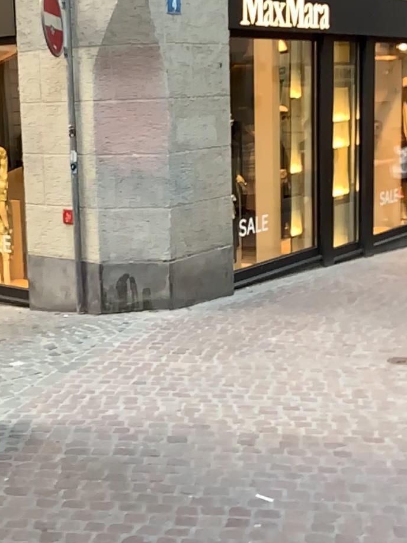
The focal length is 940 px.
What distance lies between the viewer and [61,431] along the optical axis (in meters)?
4.60

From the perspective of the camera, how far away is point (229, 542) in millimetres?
3344

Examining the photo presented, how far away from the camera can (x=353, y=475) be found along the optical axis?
13.2ft

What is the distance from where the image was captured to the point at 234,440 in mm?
4487
